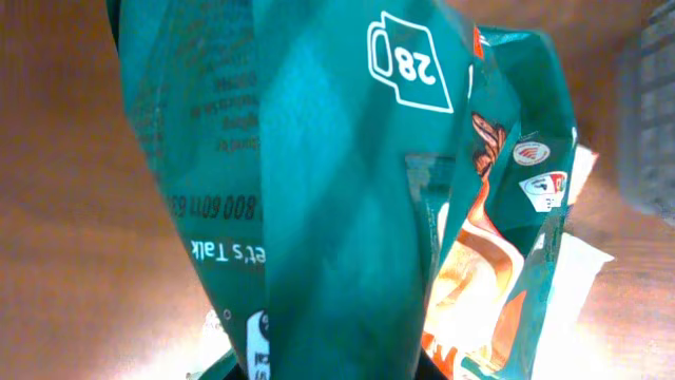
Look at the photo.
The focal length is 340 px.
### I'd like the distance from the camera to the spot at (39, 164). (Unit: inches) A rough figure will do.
15 in.

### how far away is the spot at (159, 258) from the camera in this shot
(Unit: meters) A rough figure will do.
0.37 m.

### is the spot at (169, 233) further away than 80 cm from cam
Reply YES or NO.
NO.

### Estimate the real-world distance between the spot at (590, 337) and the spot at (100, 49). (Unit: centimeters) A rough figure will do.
62 cm.

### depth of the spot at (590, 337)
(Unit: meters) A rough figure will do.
0.36 m.

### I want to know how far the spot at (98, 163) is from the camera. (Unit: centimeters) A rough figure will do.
37 cm.

